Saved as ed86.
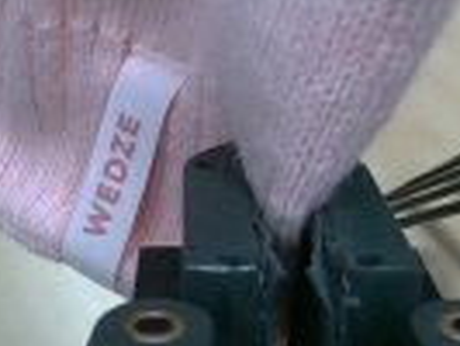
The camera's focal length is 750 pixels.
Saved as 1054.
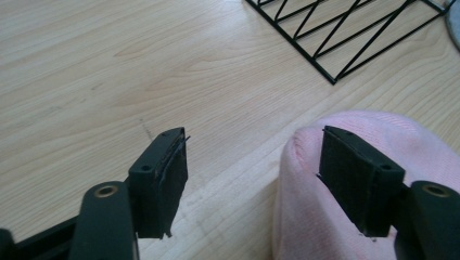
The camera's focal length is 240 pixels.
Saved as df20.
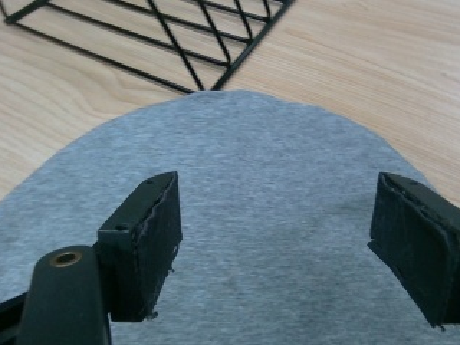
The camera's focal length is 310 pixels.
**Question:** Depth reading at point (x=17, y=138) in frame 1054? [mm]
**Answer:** 195 millimetres

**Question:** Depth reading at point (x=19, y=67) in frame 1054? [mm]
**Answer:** 226 millimetres

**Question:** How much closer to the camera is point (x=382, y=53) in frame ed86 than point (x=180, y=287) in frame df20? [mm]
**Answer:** 55 millimetres

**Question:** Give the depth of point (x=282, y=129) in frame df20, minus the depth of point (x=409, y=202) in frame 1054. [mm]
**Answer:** 116 millimetres

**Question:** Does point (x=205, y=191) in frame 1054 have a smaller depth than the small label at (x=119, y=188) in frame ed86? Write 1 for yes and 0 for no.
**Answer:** 0

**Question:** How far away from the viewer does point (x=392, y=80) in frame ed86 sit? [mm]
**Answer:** 85 millimetres

